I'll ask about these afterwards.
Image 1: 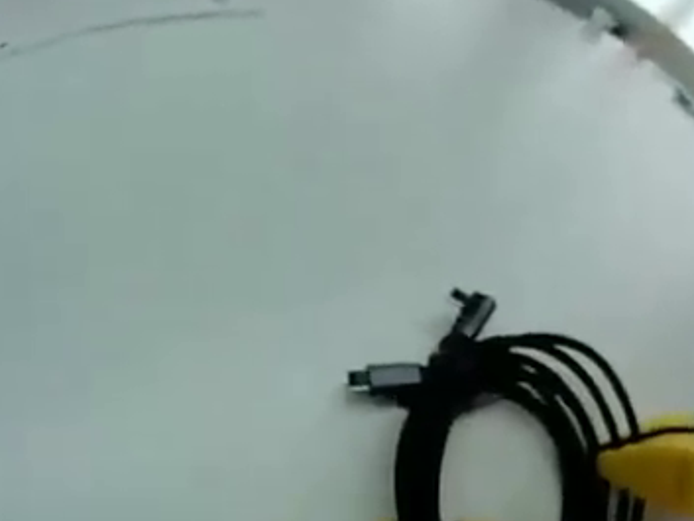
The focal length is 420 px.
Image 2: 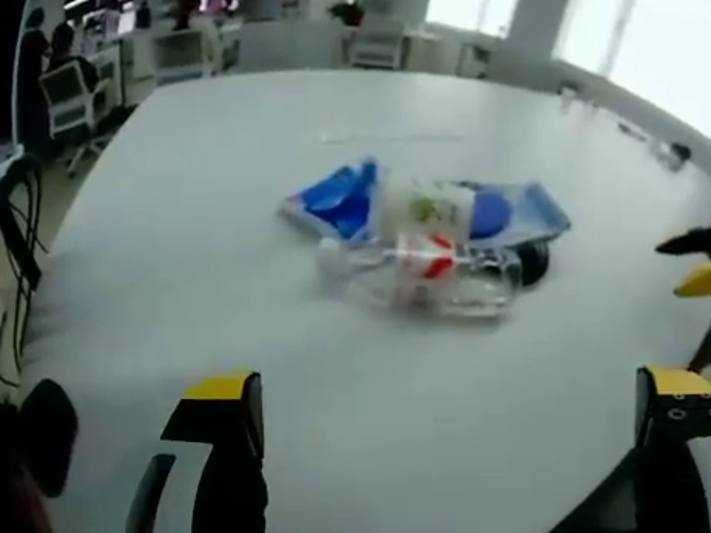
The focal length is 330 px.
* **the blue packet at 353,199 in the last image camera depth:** 36.5 centimeters
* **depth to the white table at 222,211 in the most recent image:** 37.1 centimeters
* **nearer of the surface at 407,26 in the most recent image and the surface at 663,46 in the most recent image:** the surface at 663,46 in the most recent image
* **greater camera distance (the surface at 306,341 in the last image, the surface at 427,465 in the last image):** the surface at 306,341 in the last image
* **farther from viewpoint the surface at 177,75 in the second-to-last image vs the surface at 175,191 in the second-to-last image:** the surface at 177,75 in the second-to-last image
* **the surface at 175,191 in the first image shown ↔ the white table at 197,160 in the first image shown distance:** 2.2 centimeters
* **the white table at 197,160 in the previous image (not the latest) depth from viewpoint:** 18.5 centimeters
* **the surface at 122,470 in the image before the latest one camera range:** 10.2 centimeters
